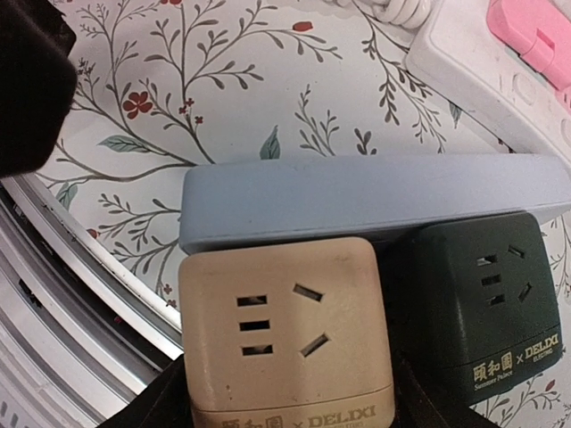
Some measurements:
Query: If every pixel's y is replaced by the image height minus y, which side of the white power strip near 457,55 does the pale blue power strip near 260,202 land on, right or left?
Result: Left.
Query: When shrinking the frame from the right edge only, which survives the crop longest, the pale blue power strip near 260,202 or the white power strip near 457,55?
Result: The pale blue power strip.
